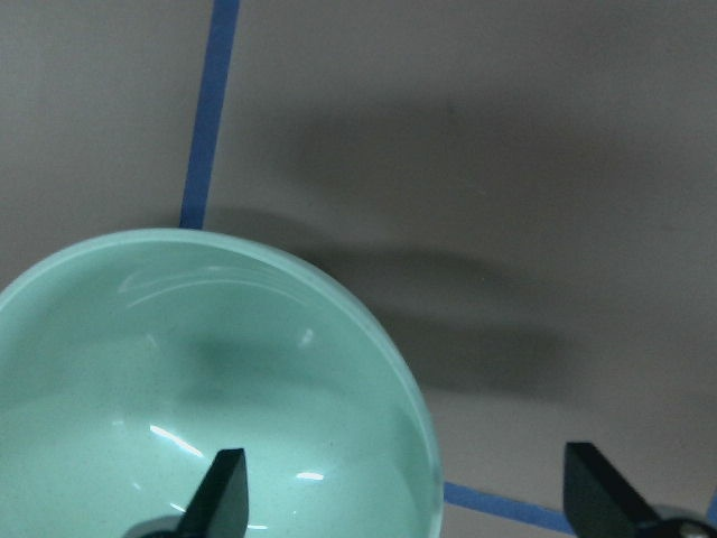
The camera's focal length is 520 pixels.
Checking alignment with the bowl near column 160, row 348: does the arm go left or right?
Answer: left
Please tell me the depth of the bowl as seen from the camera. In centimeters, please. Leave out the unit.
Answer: 20.1
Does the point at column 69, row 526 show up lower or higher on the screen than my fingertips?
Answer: lower
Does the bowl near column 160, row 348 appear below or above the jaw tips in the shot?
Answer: above
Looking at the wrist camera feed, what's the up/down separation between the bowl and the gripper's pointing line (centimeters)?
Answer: up 2.3
